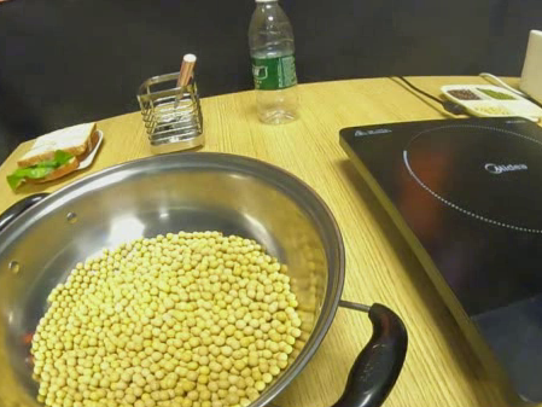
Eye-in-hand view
Would you say pixel column 56, row 71 or pixel column 517, row 273 is farther from the camera? Return JSON.
Answer: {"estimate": "pixel column 56, row 71"}
Relative to the wide steel pot at column 6, row 288, how far back does pixel column 465, row 144 sit? (Unit: metres) Return JSON.
Answer: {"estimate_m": 0.106}
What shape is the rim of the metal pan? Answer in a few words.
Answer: Round, like a circle
Which of the black induction cooktop at column 525, row 239 and the plate at column 92, row 152 is the camera farther from? Return JSON.
Answer: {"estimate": "plate"}
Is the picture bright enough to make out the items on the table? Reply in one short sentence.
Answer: Yes, the table is lit well enough to make out the items on it.
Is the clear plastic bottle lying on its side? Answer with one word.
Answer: No
From where this photo was taken, how far away is the divided dish at column 489, row 100? (Unit: metres) Return JSON.
Answer: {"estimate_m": 0.525}
